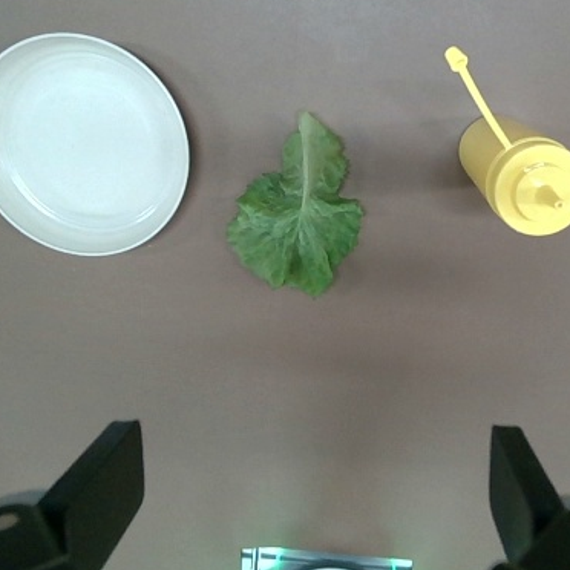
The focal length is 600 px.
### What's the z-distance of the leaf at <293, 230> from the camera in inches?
21.6

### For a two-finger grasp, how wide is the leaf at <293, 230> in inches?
4.3

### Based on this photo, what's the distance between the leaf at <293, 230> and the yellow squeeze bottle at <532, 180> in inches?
9.7

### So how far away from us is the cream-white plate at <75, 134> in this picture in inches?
21.2

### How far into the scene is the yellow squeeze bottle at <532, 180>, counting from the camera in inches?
14.8

